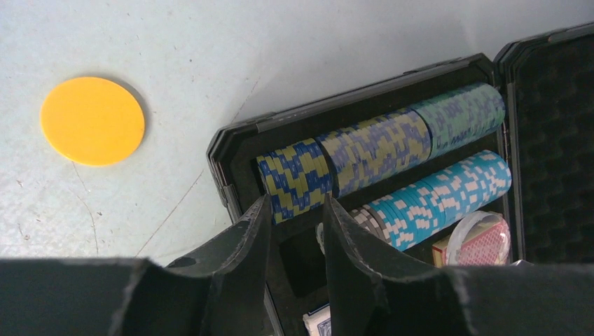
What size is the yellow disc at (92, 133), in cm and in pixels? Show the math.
Real size: about 5.0 cm
Edge pixels: (92, 77), (92, 165)
Size in pixels = 165 - 77 = 88 px
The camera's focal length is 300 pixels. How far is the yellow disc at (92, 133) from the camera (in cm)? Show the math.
Depth = focal length * real size / size in pixels = 300 * 5.0 / 88 = 17.0 cm
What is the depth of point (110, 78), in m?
0.17
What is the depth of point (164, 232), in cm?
19.7
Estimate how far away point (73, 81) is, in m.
0.16
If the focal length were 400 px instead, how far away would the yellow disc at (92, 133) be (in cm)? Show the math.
Depth = focal length * real size / size in pixels = 400 * 5.0 / 88 = 22.7 cm
